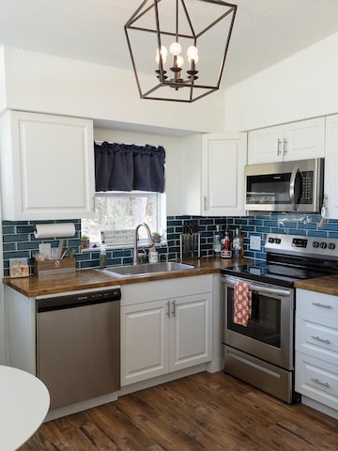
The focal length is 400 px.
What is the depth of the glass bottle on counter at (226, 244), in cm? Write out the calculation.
Edges: (226, 230), (226, 258)
Physical size ≈ 27.5 cm
Apparent size = 258 - 230 = 28 px
Depth = focal length × physical size / apparent size = 400 × 27.5 / 28 = 392.9 cm
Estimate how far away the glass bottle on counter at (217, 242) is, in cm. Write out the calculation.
Edges: (217, 224), (217, 256)
Physical size ≈ 31.8 cm
Apparent size = 256 - 224 = 32 px
Depth = focal length × physical size / apparent size = 400 × 31.8 / 32 = 397.5 cm
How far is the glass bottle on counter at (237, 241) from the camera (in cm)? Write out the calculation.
Edges: (238, 228), (237, 257)
Physical size ≈ 28.7 cm
Apparent size = √((238 - 237)² + (257 - 228)²) = 29 px
Depth = focal length × physical size / apparent size = 400 × 28.7 / 29 = 395.9 cm
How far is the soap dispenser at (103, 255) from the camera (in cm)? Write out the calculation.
Edges: (103, 243), (103, 268)
Physical size ≈ 20.8 cm
Apparent size = 268 - 243 = 25 px
Depth = focal length × physical size / apparent size = 400 × 20.8 / 25 = 332.8 cm
